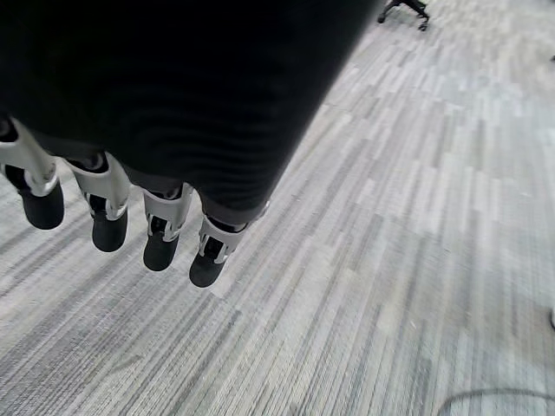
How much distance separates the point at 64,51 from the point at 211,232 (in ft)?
0.237

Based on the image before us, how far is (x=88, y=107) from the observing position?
51 millimetres

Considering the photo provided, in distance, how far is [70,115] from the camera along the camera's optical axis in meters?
0.055

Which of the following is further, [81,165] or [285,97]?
[81,165]

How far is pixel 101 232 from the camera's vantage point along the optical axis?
14.2 centimetres

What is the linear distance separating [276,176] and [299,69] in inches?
1.31

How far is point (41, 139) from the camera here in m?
0.063

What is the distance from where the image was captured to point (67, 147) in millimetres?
65

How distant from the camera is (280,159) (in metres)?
0.065

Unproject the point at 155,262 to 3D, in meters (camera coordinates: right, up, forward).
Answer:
(-0.068, -0.026, 0.172)

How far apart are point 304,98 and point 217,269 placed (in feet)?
0.393

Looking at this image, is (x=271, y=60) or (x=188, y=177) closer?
(x=271, y=60)

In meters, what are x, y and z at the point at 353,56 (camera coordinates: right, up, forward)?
(0.396, 0.736, 1.229)

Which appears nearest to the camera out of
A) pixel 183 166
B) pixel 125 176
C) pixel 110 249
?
pixel 183 166

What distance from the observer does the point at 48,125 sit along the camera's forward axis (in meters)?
0.059

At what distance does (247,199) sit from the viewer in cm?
7.7

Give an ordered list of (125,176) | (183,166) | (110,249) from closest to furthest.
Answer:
1. (183,166)
2. (125,176)
3. (110,249)

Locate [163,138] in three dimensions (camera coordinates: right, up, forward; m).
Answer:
(-0.020, 0.016, 0.053)

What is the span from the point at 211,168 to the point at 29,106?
3.8 centimetres

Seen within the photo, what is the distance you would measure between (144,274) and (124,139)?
60.2 cm

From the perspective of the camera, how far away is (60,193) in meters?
0.127

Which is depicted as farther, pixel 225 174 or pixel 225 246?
pixel 225 246
